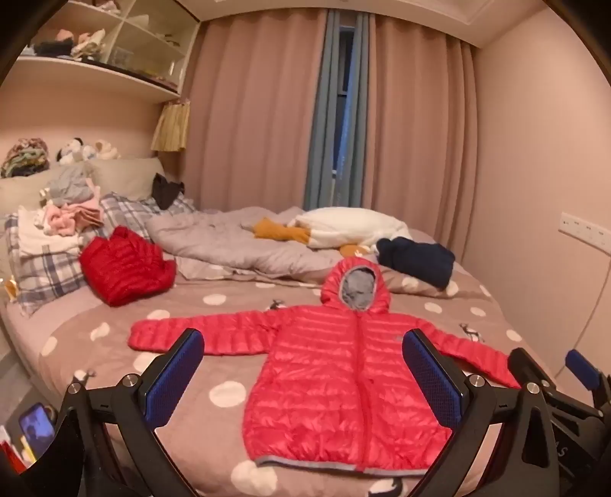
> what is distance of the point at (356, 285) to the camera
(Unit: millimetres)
Approximately 750 mm
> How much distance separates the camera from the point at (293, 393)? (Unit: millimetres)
Approximately 351 mm
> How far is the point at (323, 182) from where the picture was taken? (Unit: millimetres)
Approximately 1563 mm
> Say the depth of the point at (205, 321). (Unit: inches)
Approximately 21.5 in
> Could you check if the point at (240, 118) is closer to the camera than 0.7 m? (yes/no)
No
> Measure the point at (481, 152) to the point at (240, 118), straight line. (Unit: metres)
Approximately 1.837 m
